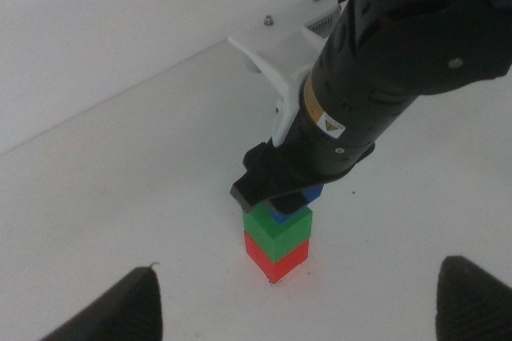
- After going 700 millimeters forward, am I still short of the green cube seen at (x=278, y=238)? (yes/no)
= no
